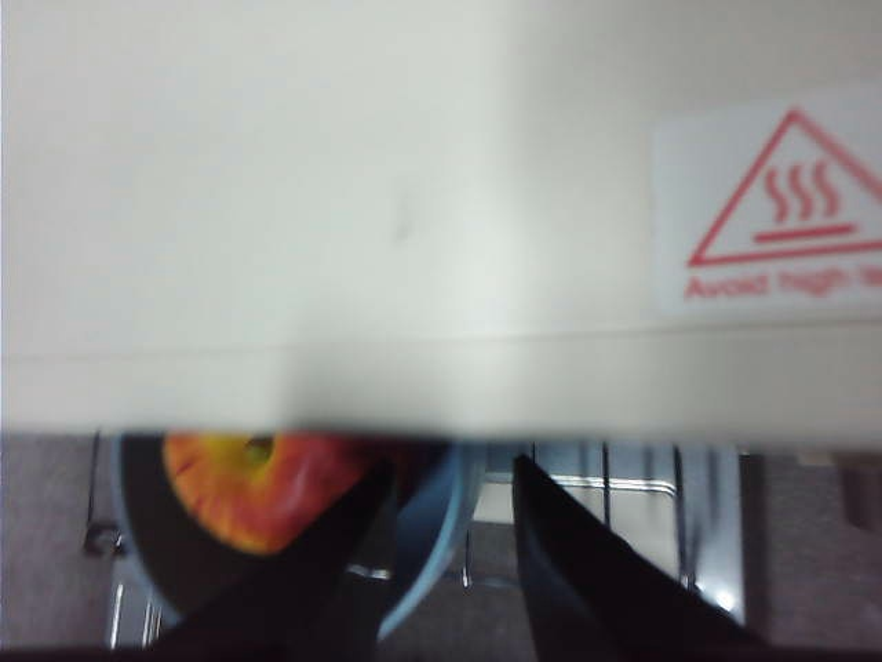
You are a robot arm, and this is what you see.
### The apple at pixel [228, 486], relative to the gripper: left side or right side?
left

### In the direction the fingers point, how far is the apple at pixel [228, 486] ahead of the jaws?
0.028 m

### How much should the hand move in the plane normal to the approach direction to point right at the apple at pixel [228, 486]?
0.057 m to the left / 0.021 m down

